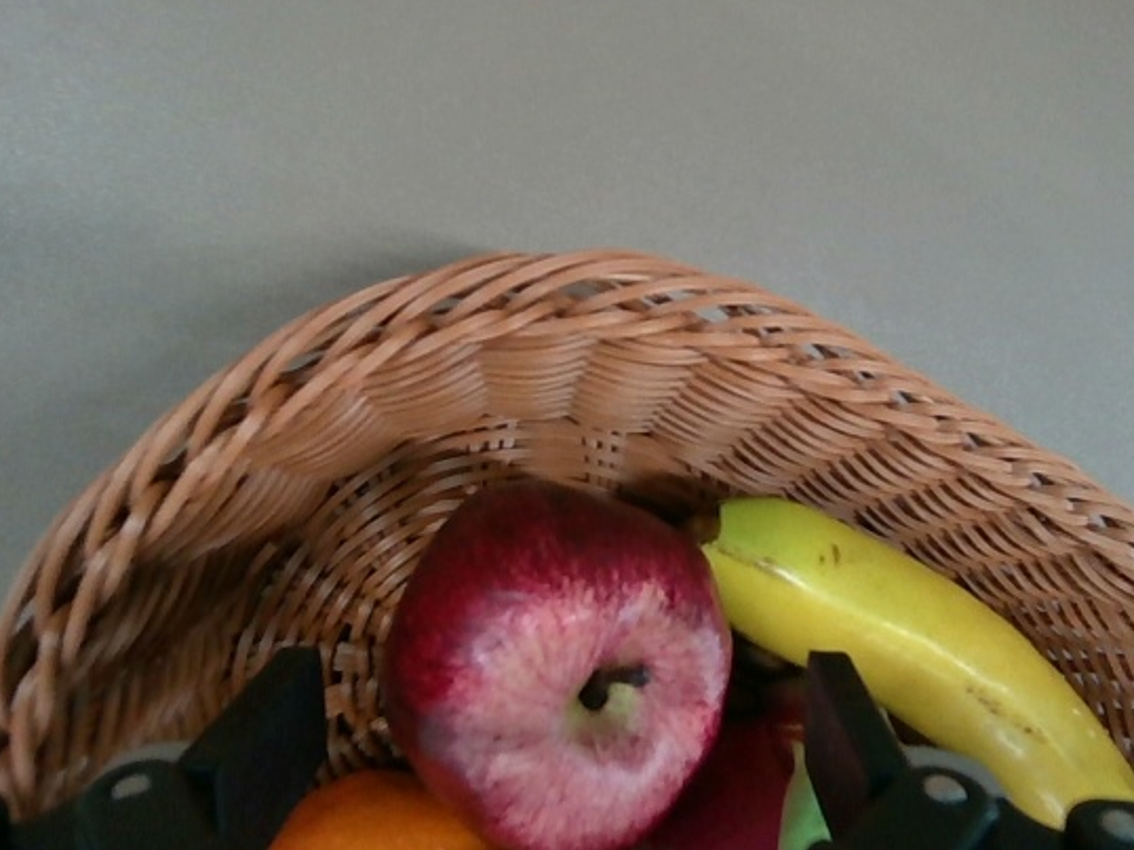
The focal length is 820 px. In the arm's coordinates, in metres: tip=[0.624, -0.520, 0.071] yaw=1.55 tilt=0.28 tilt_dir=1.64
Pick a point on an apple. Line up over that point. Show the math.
Apple: at (555, 669)
Where the gripper would land: (564, 697)
Gap right in the image ≈ -0.004 m
Gap up in the image ≈ 0.011 m
Image right, in the arm's axes = (cos(yaw), sin(yaw)) = (cos(1.55), sin(1.55)) = (0.021, 1.000)
Image up, in the arm's axes = (-sin(yaw), cos(yaw)) = (-1.000, 0.021)
Move = gap right * image right + gap up * image up = -0.004 * (0.021, 1.000) + 0.011 * (-1.000, 0.021) = (-0.011, -0.004) m
Target = tip + move = (0.624, -0.520) + (-0.011, -0.004) = (0.613, -0.524) m
Length of the move = sqrt((-0.011)^2 + (-0.004)^2) = 0.012 m
Lined up already (within 0.02 m)? 0.012 < 0.02, so yes
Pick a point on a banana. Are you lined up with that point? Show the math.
Banana: at (808, 585)
Where the gripper would land: (564, 697)
Gap right in the image ≈ 0.062 m
Gap up in the image ≈ 0.013 m
Image right, in the arm's axes = (cos(yaw), sin(yaw)) = (cos(1.55), sin(1.55)) = (0.021, 1.000)
Image up, in the arm's axes = (-sin(yaw), cos(yaw)) = (-1.000, 0.021)
Move = gap right * image right + gap up * image up = 0.062 * (0.021, 1.000) + 0.013 * (-1.000, 0.021) = (-0.012, 0.062) m
Target = tip + move = (0.624, -0.520) + (-0.012, 0.062) = (0.612, -0.458) m
Length of the move = sqrt((-0.012)^2 + 0.062^2) = 0.063 m
Lined up (within 0.02 m)? 0.063 >= 0.02, so no
